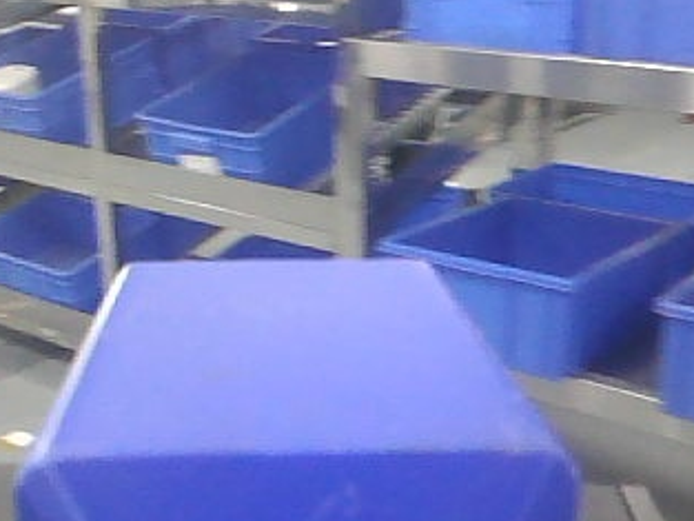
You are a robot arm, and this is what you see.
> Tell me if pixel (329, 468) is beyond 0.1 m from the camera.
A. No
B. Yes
A
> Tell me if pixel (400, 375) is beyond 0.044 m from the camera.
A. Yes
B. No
A
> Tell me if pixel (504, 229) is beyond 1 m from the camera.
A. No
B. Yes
B
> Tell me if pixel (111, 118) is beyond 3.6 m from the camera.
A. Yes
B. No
B
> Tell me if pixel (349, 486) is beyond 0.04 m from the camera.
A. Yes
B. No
A
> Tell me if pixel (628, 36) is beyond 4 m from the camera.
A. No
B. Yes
A
